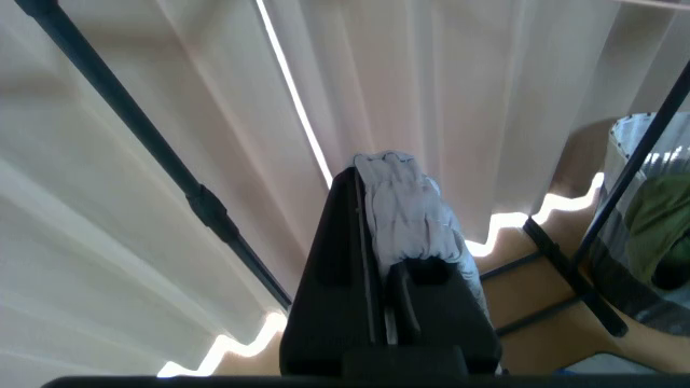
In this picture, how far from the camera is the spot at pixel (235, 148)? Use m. Its depth is about 0.623 m.
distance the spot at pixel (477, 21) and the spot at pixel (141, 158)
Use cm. That's roughly 58.6 cm.
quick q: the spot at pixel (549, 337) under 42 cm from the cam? No.
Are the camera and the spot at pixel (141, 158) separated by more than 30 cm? Yes.
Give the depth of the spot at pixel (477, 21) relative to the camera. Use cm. About 56.7 cm.
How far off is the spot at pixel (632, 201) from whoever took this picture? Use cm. Around 69.9 cm.
